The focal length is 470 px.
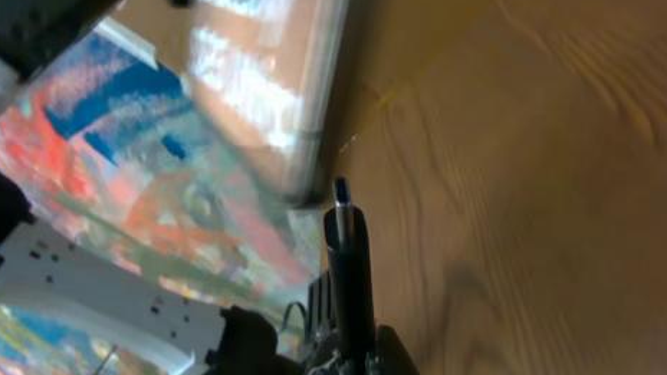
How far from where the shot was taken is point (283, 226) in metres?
1.114

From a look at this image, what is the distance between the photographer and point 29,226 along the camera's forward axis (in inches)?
15.49

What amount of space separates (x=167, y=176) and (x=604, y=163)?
2.862 ft

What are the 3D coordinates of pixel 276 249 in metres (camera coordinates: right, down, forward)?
(-0.139, 0.153, 1.153)

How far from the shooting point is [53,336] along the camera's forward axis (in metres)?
1.343

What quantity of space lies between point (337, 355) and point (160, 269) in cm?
119.9

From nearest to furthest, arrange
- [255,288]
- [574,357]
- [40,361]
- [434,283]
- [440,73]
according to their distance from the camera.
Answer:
[574,357] < [434,283] < [440,73] < [255,288] < [40,361]

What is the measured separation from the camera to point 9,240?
1.240 ft

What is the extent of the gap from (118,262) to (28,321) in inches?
15.32

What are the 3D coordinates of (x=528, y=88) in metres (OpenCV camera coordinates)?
(0.239, -0.121, 0.564)

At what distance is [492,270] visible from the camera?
0.445 meters

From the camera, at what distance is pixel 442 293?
0.484m

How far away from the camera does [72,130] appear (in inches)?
38.04

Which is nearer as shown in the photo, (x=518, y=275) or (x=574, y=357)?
(x=574, y=357)

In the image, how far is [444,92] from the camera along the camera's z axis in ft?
2.439

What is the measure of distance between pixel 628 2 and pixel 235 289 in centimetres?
104.3

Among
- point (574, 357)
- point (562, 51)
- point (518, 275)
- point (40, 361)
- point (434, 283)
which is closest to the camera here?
point (574, 357)

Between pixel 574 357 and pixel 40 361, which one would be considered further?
pixel 40 361

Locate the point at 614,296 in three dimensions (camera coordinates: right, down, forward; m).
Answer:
(0.205, 0.080, 0.331)

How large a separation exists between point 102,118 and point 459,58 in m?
0.705

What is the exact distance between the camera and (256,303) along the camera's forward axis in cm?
125.2

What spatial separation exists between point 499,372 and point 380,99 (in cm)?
65.1

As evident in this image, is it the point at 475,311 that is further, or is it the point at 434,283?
the point at 434,283
